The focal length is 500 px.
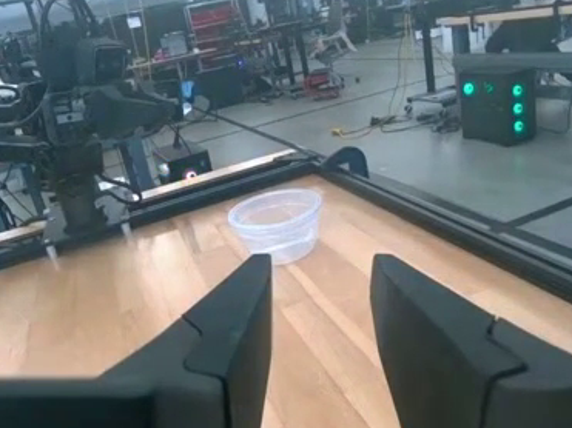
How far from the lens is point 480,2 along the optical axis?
8.355ft

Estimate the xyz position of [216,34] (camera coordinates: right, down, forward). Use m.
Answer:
(-0.578, -1.490, 4.106)

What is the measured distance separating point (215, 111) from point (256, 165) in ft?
11.102

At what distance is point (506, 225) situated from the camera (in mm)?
1976

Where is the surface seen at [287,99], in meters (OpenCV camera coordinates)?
(0.010, -0.971, 4.214)

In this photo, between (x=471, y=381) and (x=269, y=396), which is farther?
(x=269, y=396)

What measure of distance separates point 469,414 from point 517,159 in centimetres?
279.8

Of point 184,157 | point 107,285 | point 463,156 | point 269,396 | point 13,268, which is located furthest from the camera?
point 463,156

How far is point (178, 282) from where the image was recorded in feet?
1.879

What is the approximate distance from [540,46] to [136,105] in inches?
98.12

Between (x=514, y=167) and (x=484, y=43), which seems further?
(x=484, y=43)

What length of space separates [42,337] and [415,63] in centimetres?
388.5

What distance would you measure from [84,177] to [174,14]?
3.673 meters

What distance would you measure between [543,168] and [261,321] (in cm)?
262.7

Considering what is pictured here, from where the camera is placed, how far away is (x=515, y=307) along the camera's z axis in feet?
1.375

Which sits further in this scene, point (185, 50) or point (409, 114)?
point (185, 50)

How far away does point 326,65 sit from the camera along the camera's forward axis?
4186 mm

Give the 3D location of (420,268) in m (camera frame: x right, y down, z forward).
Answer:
(0.134, 0.055, 0.504)

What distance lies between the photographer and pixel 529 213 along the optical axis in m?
1.987

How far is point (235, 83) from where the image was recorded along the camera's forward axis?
164.98 inches

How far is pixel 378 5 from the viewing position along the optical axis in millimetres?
4314

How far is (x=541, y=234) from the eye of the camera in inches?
72.62

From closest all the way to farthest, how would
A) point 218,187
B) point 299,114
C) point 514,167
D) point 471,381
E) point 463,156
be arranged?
point 471,381, point 218,187, point 514,167, point 463,156, point 299,114
